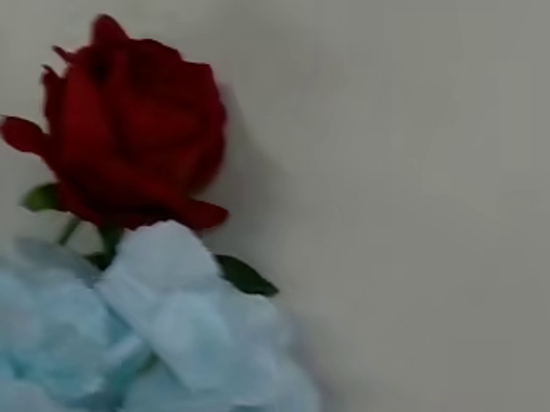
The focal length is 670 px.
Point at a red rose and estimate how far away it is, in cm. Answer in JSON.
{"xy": [120, 130], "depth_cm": 23.3}
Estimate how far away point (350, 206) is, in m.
0.271
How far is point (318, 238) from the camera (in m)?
0.275
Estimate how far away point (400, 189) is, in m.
0.264
